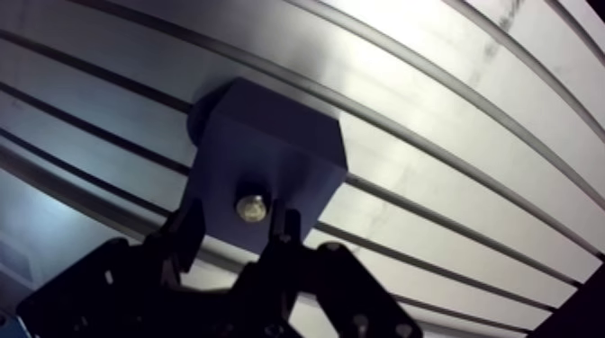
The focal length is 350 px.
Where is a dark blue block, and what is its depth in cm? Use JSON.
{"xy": [267, 141], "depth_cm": 16.6}
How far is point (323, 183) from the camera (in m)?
0.176
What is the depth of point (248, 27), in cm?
20.2
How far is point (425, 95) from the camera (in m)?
0.221
